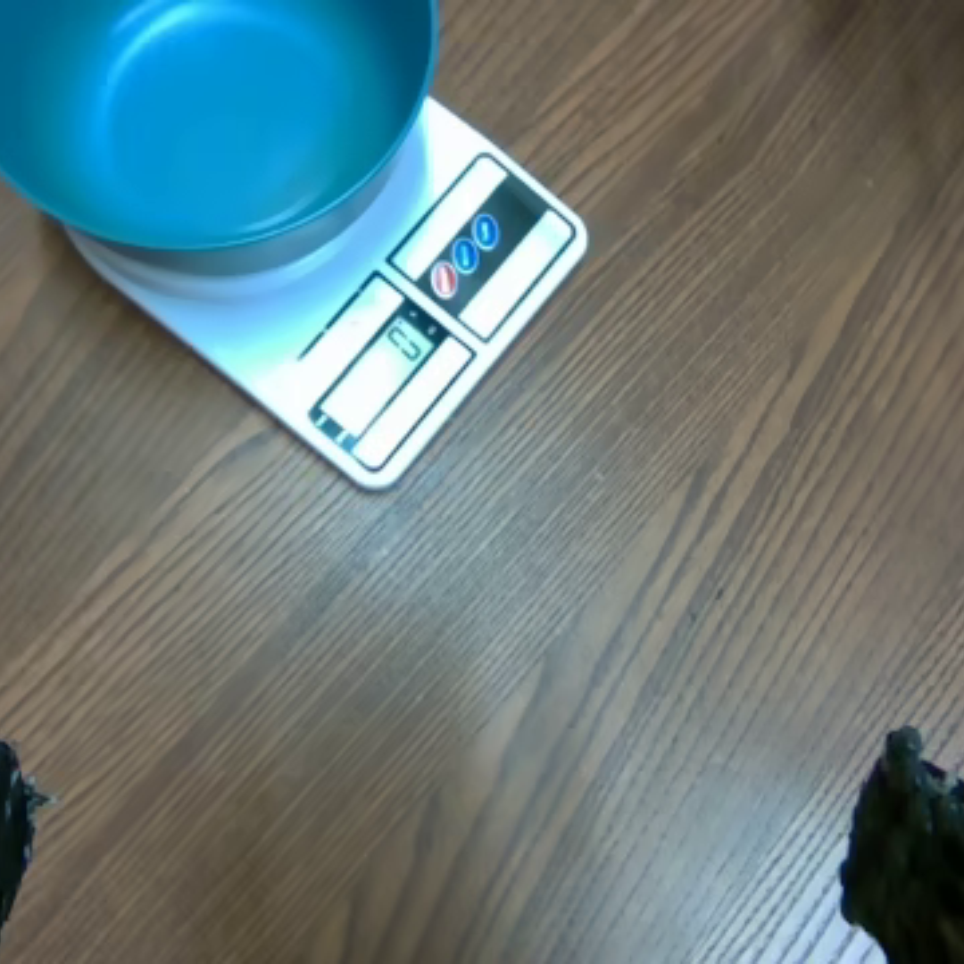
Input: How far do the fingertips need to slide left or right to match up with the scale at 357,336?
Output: left by 4.0 centimeters
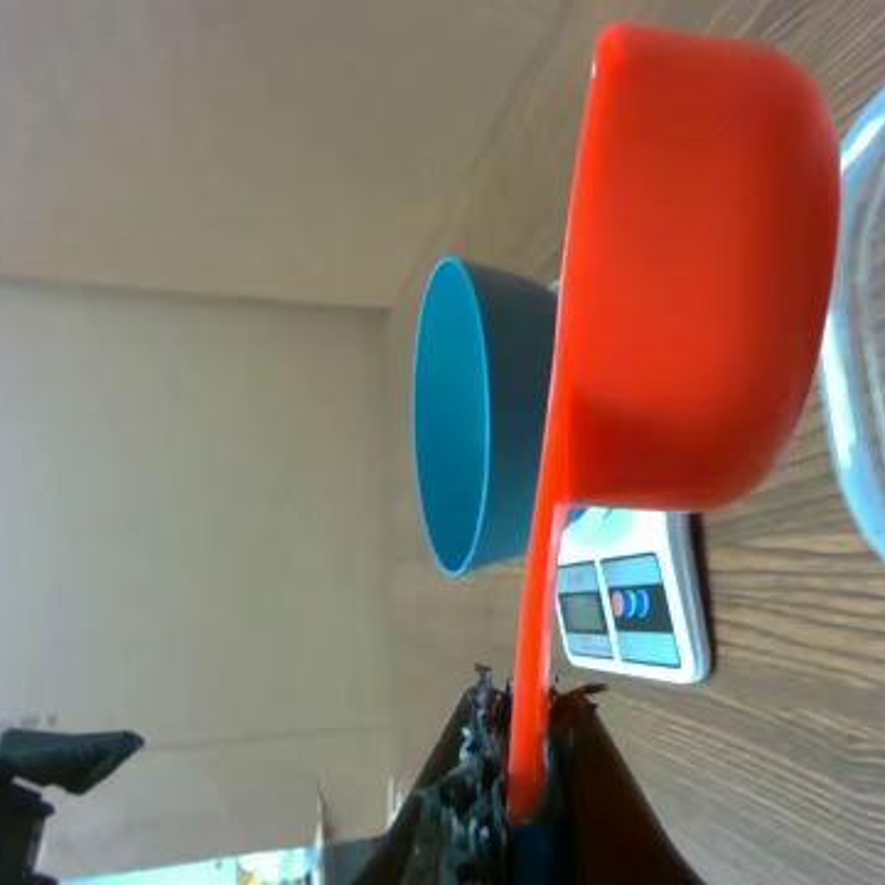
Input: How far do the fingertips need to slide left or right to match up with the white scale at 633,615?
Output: right by 4.2 centimeters
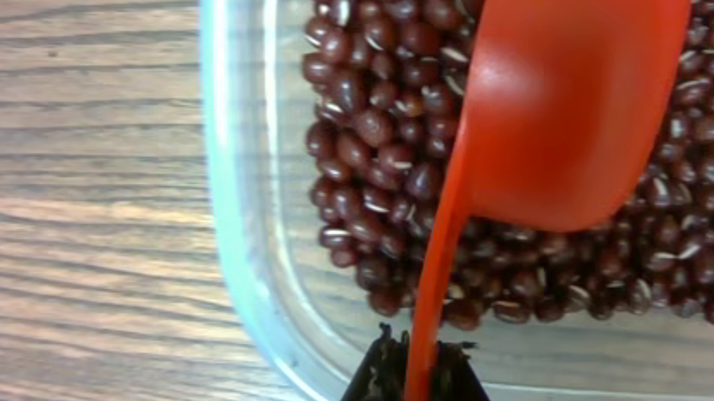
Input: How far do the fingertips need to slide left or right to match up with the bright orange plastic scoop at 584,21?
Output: right by 2.6 centimeters
